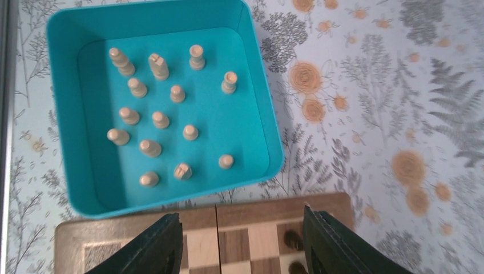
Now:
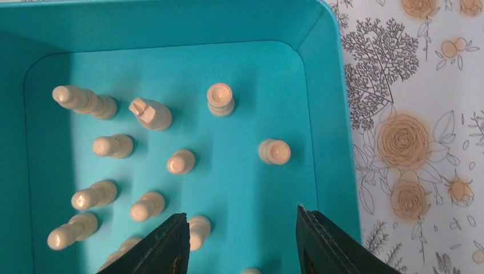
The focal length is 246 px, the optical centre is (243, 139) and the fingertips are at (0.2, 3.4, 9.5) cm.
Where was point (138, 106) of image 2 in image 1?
[154, 56]
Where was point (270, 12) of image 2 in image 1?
[217, 9]
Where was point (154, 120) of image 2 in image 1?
[162, 67]
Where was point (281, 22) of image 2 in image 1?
[224, 14]
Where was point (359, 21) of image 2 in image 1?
[271, 14]
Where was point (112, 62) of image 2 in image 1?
[130, 44]
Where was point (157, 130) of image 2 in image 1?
[161, 78]
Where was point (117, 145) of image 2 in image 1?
[140, 86]
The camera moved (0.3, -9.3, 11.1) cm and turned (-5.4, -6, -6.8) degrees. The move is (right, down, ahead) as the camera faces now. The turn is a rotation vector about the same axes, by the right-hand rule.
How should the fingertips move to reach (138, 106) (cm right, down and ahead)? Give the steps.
Match in image 1: (154, 56)
Lens distortion: small
Corrected for the turn = (154, 56) rotated by (5.4, 6, 6.8) degrees = (191, 24)
Parallax in y = 24 - 106 = -82 px
Pixels from centre = 24 - 139 = -115 px
Depth = (focal length * move down - pixels from centre * move ahead) / parallax = (246 * (-9.3) - (-115) * 11.1) / (-82) = (-2287.8 - (-1276.5)) / (-82) = -1011.3 / (-82) = 12.3 cm
Right of the camera = (x - centre x) * depth / focal length = (138 - 243) * 12.3 / 246 = -5.2 cm
Down from the camera = (y - centre y) * depth / focal length = (106 - 139) * 12.3 / 246 = -1.7 cm
Offset = (right, down, depth) - fingertips = (-5.2, -1.7, 12.3) - (0.2, 3.4, 9.5) = (-5.4, -5.1, 2.8) cm
If I closed now, would that point be between the fingertips? no
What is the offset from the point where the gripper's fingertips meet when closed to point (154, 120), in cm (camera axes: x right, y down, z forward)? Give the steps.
Match in image 1: (162, 67)
Lens distortion: small
Corrected for the turn = (162, 67) rotated by (5.4, 6, 6.8) degrees = (198, 36)
Parallax in y = 36 - 120 = -84 px
Pixels from centre = 36 - 139 = -103 px
Depth = (focal length * move down - pixels from centre * move ahead) / parallax = (246 * (-9.3) - (-103) * 11.1) / (-84) = (-2287.8 - (-1143.3)) / (-84) = -1144.5 / (-84) = 13.6 cm
Right of the camera = (x - centre x) * depth / focal length = (154 - 243) * 13.6 / 246 = -4.9 cm
Down from the camera = (y - centre y) * depth / focal length = (120 - 139) * 13.6 / 246 = -1.1 cm
Offset = (right, down, depth) - fingertips = (-4.9, -1.1, 13.6) - (0.2, 3.4, 9.5) = (-5.1, -4.5, 4.1) cm
If I closed now, would that point be between the fingertips? no
